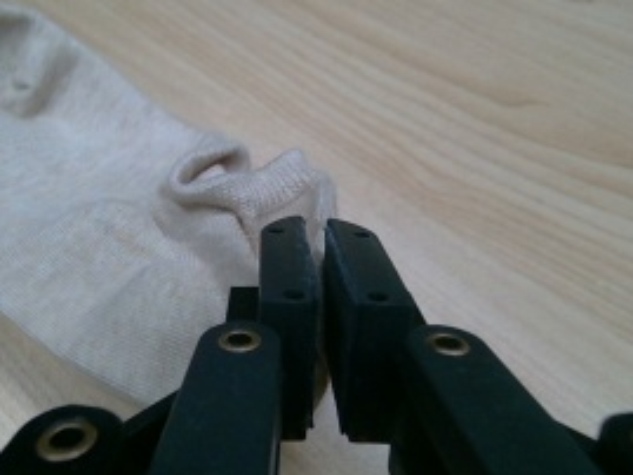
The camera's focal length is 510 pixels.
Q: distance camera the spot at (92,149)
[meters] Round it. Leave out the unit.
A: 0.16
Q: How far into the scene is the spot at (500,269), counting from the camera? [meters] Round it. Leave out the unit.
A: 0.17
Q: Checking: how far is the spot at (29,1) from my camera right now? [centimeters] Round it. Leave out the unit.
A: 23
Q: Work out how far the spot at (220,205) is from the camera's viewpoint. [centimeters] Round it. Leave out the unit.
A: 12
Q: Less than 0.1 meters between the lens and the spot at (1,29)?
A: No
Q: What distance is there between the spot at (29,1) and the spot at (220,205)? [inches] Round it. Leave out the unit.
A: 7
